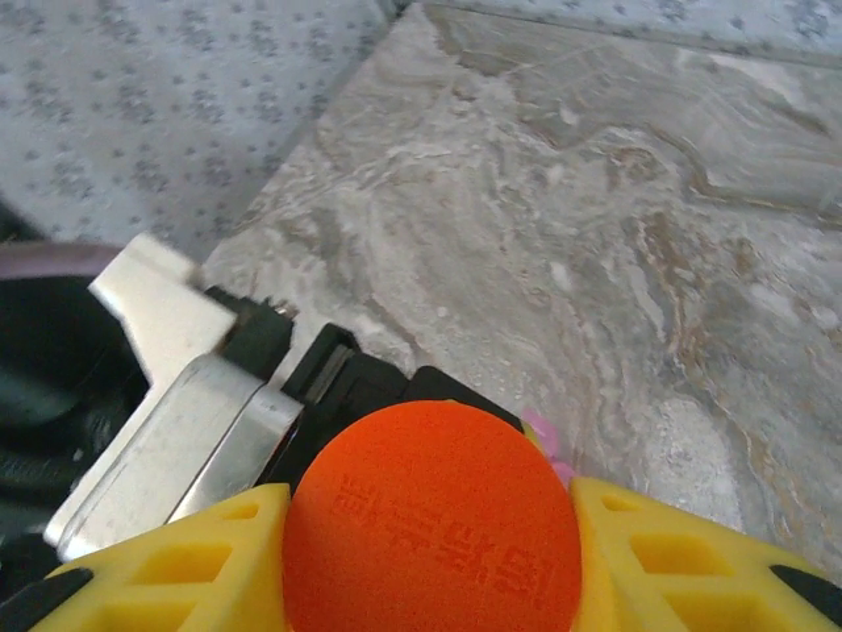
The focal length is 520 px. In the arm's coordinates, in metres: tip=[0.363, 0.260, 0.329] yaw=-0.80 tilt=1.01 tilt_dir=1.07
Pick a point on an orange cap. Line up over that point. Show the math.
Orange cap: pixel (430, 520)
Spot straight below the gripper: (428, 511)
Offset right in the picture ≈ 0.008 m
Offset up in the picture ≈ -0.003 m
Picture right, in the arm's axes = (cos(yaw), sin(yaw)) = (cos(-0.80), sin(-0.80)) = (0.697, -0.717)
Picture up, in the arm's axes = (-sin(yaw), cos(yaw)) = (0.717, 0.697)
Move = offset right × picture right + offset up × picture up = 0.008 × (0.697, -0.717) + (-0.003) × (0.717, 0.697) = (0.003, -0.008) m
Target = tip + move = (0.363, 0.260) + (0.003, -0.008) = (0.366, 0.252) m
Distance to move = √(0.003² + (-0.008)²) = 0.009 m
Lined up before the move (within 0.02 m)? 0.009 < 0.02, so yes
